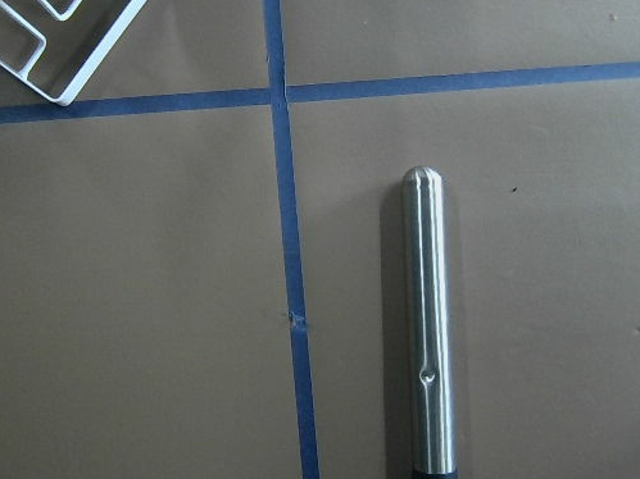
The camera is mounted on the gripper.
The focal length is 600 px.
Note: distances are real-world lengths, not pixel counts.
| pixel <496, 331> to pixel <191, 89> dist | 231 mm. |
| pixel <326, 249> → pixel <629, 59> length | 217 mm. |
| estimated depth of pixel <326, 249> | 352 mm. |
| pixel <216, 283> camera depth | 349 mm. |
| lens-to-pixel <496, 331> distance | 361 mm. |
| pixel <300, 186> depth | 350 mm. |
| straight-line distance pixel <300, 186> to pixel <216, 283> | 75 mm. |
